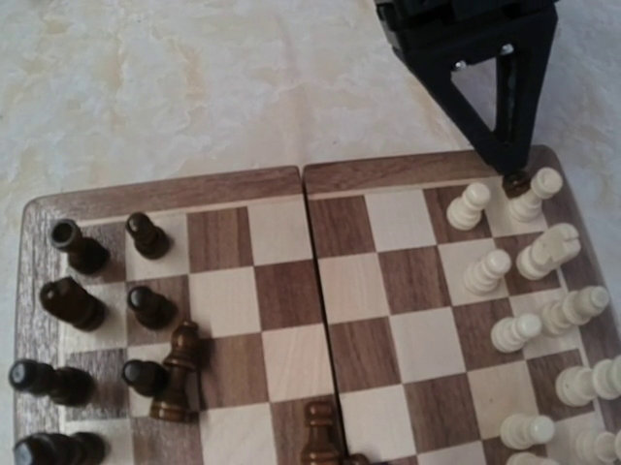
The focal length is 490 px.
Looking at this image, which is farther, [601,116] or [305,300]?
[601,116]

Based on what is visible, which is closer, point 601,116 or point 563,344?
point 563,344

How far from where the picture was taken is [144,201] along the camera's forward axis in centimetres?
23.7

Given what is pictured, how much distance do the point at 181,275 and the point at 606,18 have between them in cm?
37.7

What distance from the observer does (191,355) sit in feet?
0.650

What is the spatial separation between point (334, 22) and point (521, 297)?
21.9 cm

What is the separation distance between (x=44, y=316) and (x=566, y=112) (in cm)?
33.1

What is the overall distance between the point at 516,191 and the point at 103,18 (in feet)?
0.965

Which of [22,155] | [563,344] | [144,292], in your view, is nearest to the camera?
[144,292]

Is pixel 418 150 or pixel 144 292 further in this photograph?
pixel 418 150

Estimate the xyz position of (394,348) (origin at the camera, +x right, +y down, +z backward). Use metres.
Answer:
(0.039, 0.051, -0.213)

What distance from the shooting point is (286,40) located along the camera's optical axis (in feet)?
1.036

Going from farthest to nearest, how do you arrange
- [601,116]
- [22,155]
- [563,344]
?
[601,116], [22,155], [563,344]

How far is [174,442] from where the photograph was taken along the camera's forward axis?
19.4 cm

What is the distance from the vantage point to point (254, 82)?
300 mm

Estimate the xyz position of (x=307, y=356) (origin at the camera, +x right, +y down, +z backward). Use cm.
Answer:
(0.0, 5.3, -21.0)

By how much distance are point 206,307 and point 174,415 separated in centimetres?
5.1

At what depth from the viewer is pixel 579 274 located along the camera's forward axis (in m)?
0.231

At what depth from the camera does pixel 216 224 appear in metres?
0.233

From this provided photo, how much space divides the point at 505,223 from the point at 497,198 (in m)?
0.014

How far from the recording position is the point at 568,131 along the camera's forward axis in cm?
29.6

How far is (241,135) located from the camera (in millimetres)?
284

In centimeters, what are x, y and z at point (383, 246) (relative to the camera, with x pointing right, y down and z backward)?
(3.7, 0.7, -23.2)
